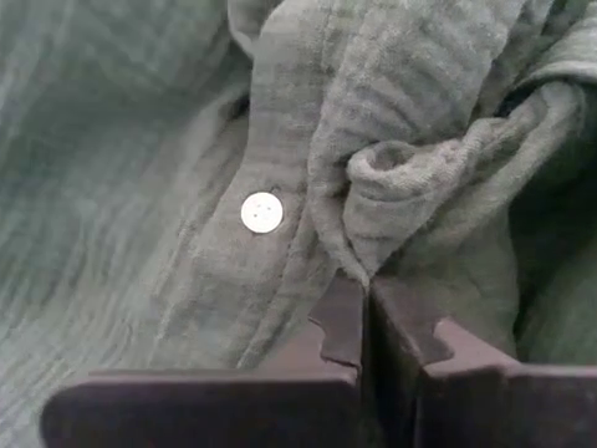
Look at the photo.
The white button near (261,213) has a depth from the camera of 0.110 meters.
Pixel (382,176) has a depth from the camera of 0.084 meters.
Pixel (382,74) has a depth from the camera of 0.088 meters.
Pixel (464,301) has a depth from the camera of 0.098 meters.
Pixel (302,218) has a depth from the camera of 0.106 meters.
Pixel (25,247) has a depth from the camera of 0.145 meters.
